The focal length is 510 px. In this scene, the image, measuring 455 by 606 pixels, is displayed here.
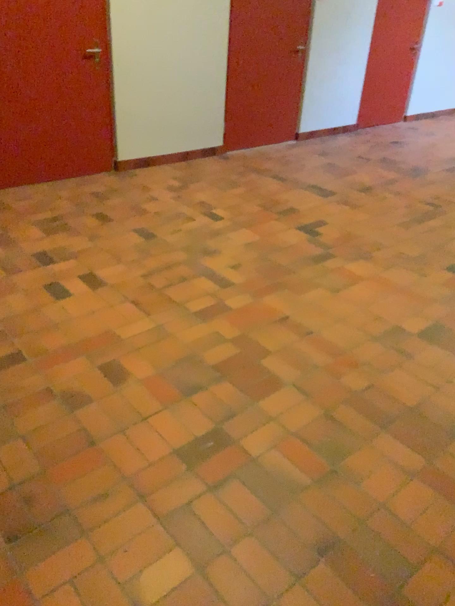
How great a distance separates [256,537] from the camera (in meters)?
1.57

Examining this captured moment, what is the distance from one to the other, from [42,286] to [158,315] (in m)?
0.71

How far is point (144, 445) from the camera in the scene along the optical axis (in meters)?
1.86

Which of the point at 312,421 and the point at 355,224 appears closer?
the point at 312,421

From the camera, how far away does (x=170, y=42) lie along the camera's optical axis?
4.49 metres

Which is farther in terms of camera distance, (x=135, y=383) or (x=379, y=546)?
(x=135, y=383)

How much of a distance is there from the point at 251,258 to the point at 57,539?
213 centimetres

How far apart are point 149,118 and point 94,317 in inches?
107

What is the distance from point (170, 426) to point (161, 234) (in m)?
1.84

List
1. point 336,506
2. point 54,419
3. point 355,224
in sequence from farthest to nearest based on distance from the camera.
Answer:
point 355,224 > point 54,419 > point 336,506

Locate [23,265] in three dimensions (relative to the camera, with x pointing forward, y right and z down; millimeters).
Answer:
(3023, -1207, -186)

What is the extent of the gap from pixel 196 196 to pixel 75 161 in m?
1.12

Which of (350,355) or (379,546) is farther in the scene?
(350,355)

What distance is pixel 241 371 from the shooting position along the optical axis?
2.28 m

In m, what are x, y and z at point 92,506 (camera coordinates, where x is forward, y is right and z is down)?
(1.62, -0.43, 0.67)

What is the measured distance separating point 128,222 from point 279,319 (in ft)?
5.11

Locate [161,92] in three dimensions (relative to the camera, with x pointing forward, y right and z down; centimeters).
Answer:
(464, -60, -187)

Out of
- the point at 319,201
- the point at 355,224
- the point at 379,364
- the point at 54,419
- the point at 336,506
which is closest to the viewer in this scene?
the point at 336,506

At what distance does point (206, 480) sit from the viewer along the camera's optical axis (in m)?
1.74

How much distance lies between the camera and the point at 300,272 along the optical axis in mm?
3160

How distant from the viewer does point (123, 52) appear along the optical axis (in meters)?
4.25

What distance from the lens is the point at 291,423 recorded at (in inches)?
79.1

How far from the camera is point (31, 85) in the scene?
12.8ft
